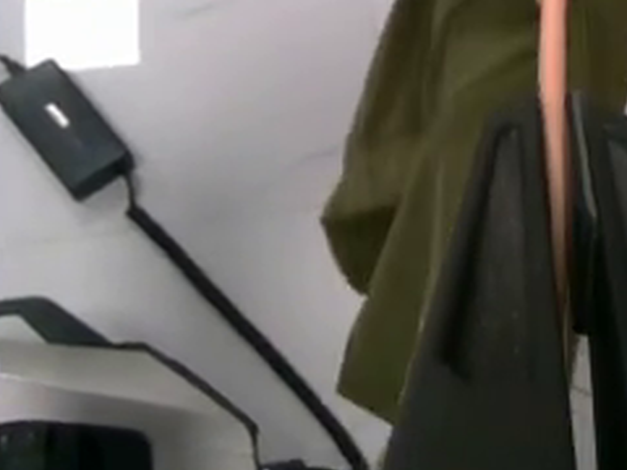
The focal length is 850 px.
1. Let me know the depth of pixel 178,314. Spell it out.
one hundred twenty-three centimetres
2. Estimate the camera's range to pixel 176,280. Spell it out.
one hundred twenty-five centimetres
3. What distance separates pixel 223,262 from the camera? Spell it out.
one hundred twenty-seven centimetres
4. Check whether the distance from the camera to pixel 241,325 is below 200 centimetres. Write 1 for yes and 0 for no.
1
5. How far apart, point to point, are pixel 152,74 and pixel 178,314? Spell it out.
thirty-nine centimetres
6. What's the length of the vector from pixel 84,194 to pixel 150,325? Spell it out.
twenty-one centimetres
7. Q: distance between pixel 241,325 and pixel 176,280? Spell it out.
eleven centimetres
